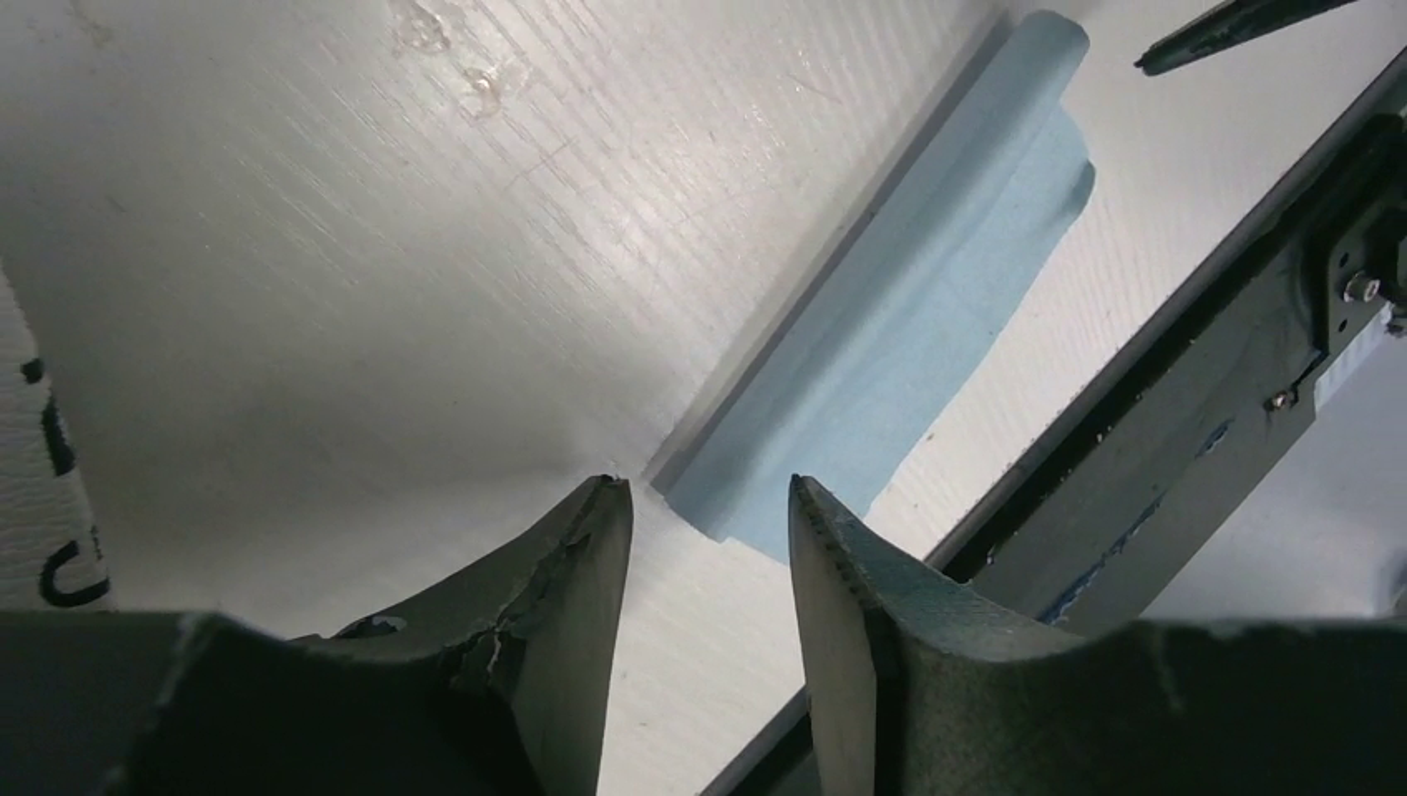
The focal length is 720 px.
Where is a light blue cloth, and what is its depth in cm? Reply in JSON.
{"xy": [866, 368], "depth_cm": 18.5}
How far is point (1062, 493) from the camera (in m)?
0.271
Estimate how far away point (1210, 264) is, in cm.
26.6
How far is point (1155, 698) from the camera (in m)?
0.032
